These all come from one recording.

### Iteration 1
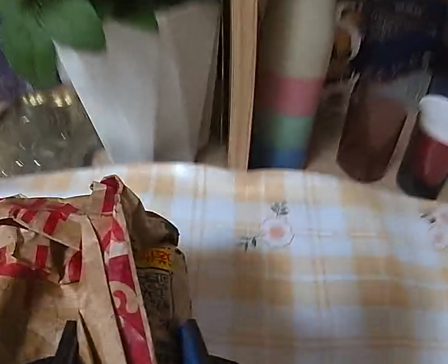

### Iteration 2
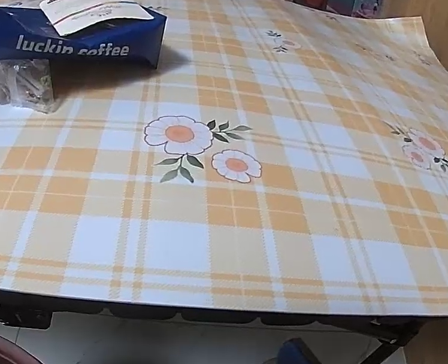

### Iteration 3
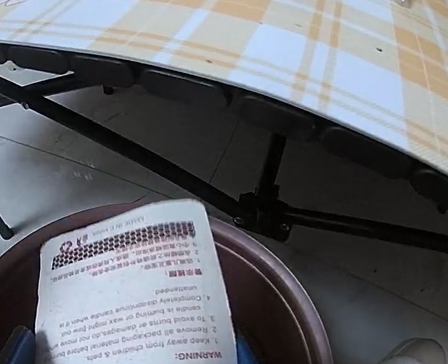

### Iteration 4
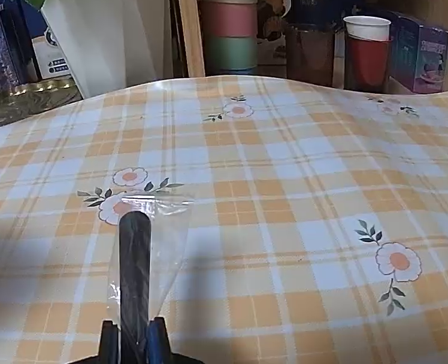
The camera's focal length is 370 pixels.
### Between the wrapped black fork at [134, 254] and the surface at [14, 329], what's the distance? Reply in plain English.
The direct distance between the wrapped black fork at [134, 254] and the surface at [14, 329] works out to 8.8cm.

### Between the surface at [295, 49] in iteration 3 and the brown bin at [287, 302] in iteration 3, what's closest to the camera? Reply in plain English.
Looking at the surface at [295, 49] in iteration 3 and the brown bin at [287, 302] in iteration 3, the camera sits closer to the surface at [295, 49] in iteration 3.

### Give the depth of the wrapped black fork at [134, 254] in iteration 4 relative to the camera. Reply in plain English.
The wrapped black fork at [134, 254] in iteration 4 lies at roughly 13.4cm from the camera.

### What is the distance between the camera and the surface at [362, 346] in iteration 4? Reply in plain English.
The surface at [362, 346] in iteration 4 lies at roughly 15.3cm from the camera.

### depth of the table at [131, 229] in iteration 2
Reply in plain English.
From the lens, the table at [131, 229] in iteration 2 is about 15.0cm away.

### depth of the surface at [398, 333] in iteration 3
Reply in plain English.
The scene depth at the surface at [398, 333] in iteration 3 is 57.2cm.

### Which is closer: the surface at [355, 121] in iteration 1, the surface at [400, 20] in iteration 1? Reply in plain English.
Of the surface at [355, 121] in iteration 1 and the surface at [400, 20] in iteration 1, the shallower in depth is the surface at [355, 121] in iteration 1.

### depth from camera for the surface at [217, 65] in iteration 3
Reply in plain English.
From where the picture was taken, the surface at [217, 65] in iteration 3 is about 11.1cm away.

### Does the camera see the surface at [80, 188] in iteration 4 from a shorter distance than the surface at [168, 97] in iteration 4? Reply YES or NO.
YES

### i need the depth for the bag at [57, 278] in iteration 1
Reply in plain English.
The depth of the bag at [57, 278] in iteration 1 is 10.6cm.

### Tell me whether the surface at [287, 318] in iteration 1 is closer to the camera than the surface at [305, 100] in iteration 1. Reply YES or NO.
YES

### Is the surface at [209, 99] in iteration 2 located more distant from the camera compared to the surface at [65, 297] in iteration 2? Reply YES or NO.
YES

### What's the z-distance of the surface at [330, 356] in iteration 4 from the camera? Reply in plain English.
The camera's distance to the surface at [330, 356] in iteration 4 comes out to 15.0cm.

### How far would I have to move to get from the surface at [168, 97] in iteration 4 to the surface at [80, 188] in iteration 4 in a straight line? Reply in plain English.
The surface at [168, 97] in iteration 4 and the surface at [80, 188] in iteration 4 sit about 17.3cm from each other.

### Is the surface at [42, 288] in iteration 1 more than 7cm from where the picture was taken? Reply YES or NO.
YES

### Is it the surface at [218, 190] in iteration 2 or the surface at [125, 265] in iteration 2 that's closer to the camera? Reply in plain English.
Between the surface at [218, 190] in iteration 2 and the surface at [125, 265] in iteration 2, the one closer to the camera is the surface at [125, 265] in iteration 2.

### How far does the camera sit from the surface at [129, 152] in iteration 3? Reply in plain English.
The scene depth at the surface at [129, 152] in iteration 3 is 27.5cm.

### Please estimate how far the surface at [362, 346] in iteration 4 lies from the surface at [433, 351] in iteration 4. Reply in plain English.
Going straight from the surface at [362, 346] in iteration 4 to the surface at [433, 351] in iteration 4 covers 4.1cm.

